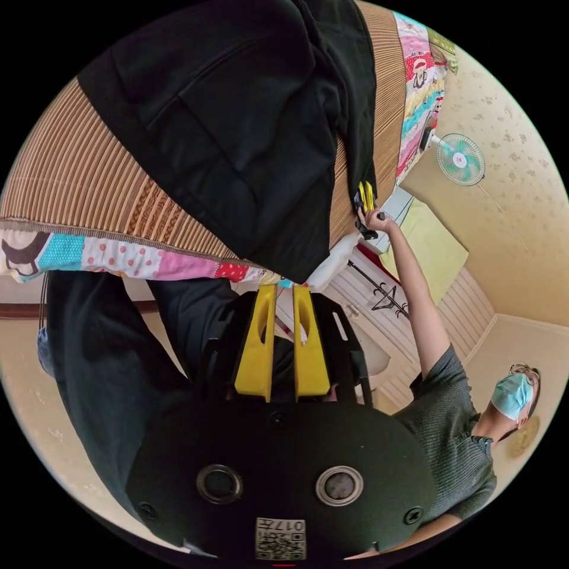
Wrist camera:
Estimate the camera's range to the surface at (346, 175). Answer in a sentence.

I'd estimate 39.4 cm.

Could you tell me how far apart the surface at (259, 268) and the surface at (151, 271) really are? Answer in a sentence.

I get 27.5 cm.

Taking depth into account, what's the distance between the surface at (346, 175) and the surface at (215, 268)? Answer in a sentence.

The distance is about 42.7 cm.

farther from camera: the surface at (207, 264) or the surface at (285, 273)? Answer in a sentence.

The farther one is the surface at (285, 273).

